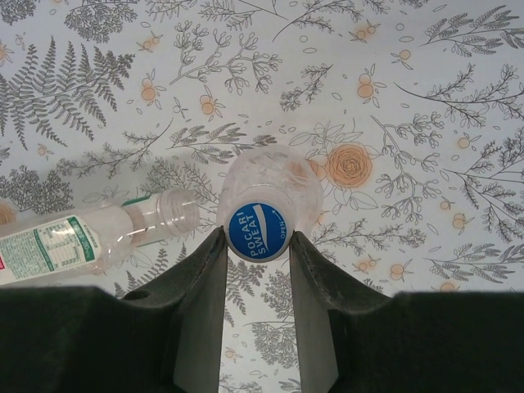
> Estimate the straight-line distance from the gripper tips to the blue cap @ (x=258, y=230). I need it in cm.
Around 1.9 cm, I'd say.
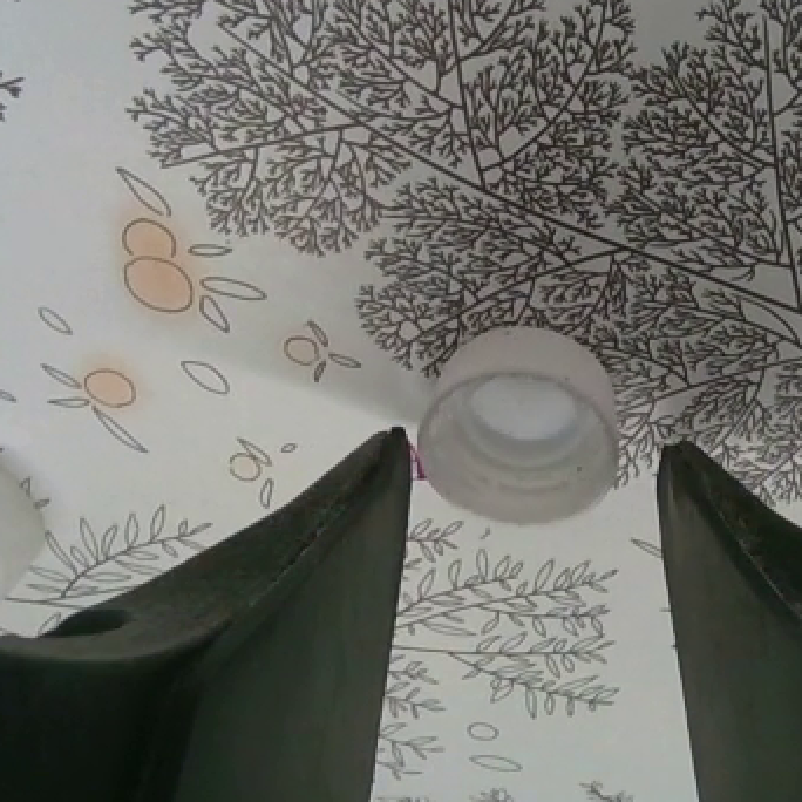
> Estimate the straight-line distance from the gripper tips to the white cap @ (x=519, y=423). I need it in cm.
Around 0.5 cm, I'd say.
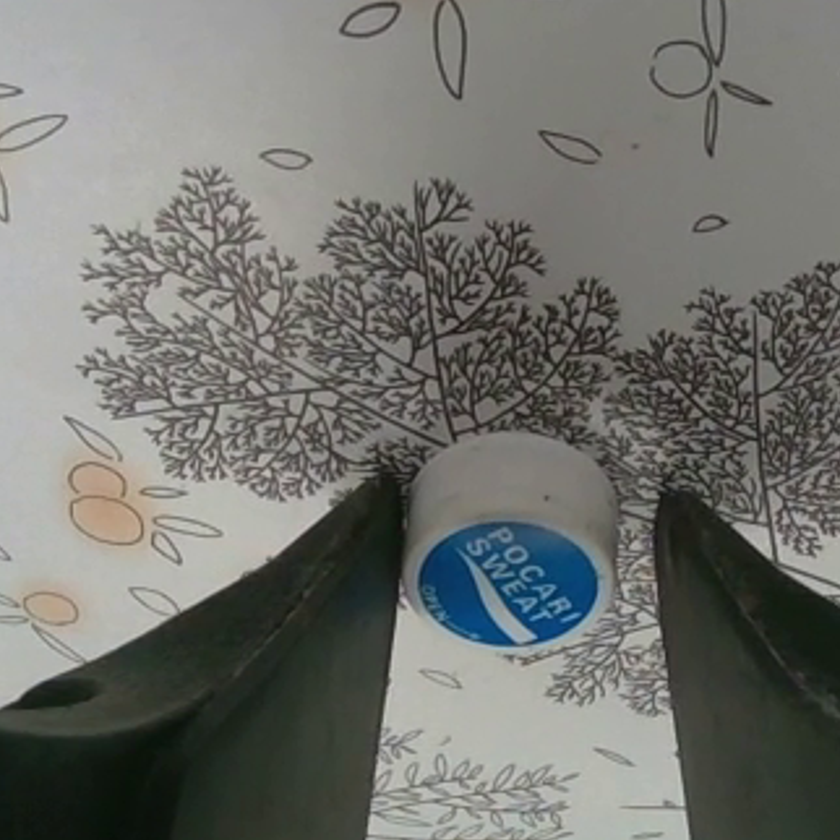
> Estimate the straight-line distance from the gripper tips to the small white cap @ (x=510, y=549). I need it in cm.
Around 1.6 cm, I'd say.
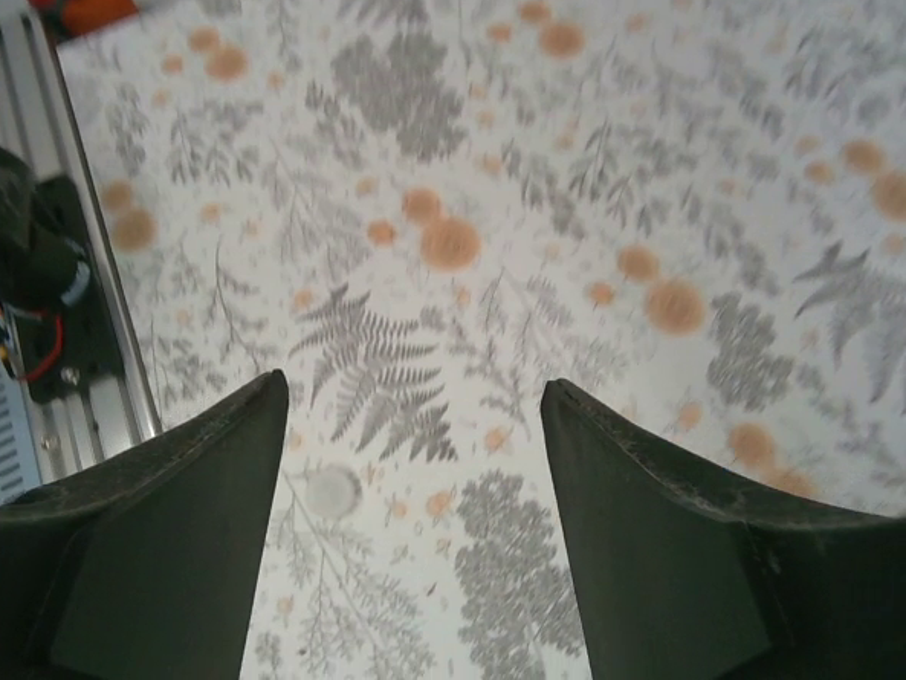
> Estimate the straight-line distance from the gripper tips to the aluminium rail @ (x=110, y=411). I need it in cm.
Around 38.6 cm, I'd say.
